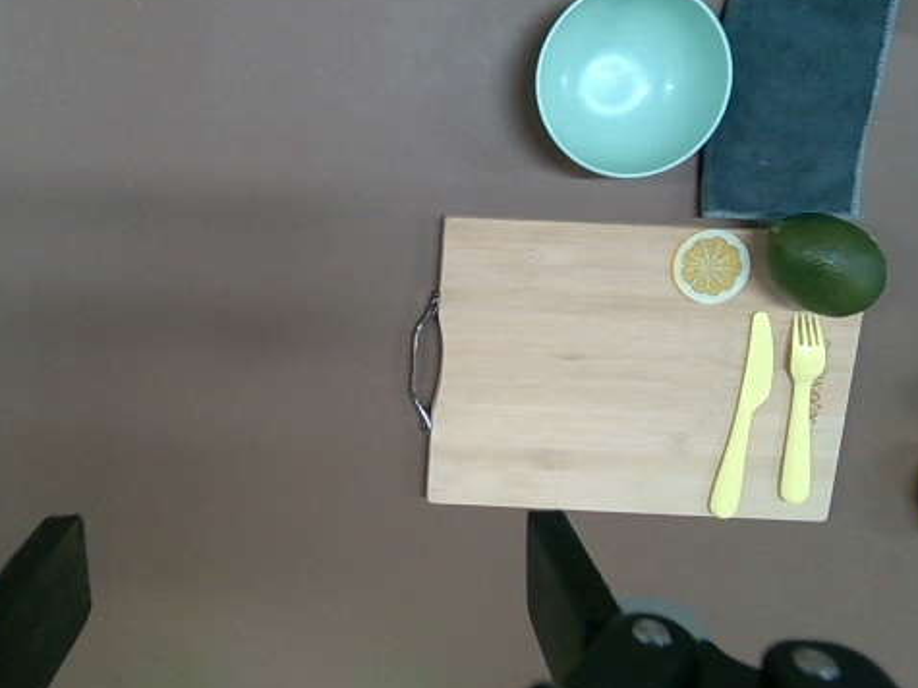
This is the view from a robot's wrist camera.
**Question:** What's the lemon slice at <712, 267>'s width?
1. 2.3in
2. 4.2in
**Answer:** 1

